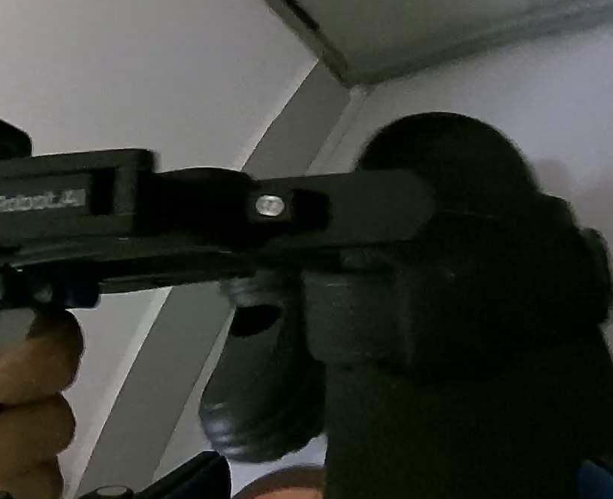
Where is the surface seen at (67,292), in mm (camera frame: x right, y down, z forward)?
(-68, 10, 148)

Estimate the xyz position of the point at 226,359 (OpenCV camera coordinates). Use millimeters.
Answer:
(-67, 88, 451)

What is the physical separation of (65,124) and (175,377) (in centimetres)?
30.1

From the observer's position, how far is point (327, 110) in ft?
2.530

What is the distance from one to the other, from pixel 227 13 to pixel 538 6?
1.267 ft

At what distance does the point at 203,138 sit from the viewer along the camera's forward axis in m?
0.668

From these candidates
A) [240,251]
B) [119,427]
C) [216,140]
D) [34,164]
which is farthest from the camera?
[216,140]

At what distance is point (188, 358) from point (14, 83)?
14.23 inches

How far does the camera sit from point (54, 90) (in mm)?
555

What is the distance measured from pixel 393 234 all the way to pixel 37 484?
0.128 metres

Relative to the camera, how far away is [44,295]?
0.147 m

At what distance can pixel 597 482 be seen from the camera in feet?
0.323

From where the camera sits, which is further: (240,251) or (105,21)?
(105,21)

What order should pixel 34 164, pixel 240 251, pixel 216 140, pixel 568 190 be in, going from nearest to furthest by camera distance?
pixel 34 164
pixel 240 251
pixel 568 190
pixel 216 140

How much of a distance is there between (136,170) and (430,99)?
0.588m

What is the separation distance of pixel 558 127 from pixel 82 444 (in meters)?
0.557

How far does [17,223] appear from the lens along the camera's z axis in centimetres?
10.1

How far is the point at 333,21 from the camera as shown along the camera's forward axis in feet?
2.356

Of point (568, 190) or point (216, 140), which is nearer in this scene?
point (568, 190)

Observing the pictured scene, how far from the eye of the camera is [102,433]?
541mm

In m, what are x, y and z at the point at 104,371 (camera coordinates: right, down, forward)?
(-0.220, 0.121, 0.566)

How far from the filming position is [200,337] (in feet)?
2.057

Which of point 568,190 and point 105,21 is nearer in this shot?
point 568,190
